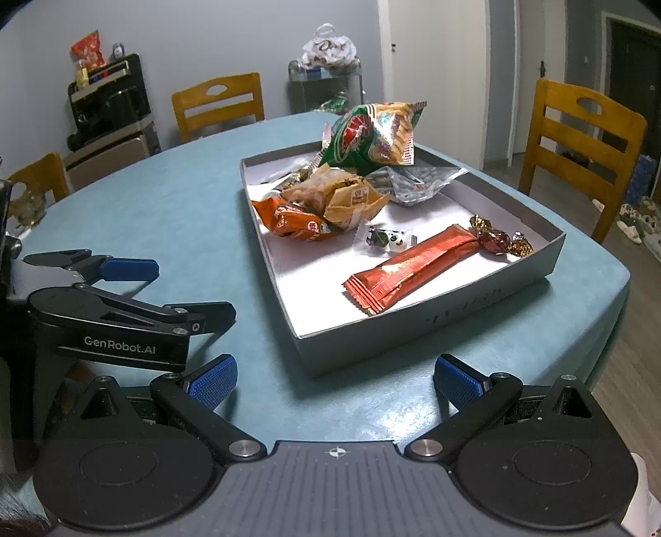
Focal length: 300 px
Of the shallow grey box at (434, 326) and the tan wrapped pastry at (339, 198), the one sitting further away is the tan wrapped pastry.
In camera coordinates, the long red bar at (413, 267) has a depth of 20 cm.
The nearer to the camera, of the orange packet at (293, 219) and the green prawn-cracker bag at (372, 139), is the orange packet.
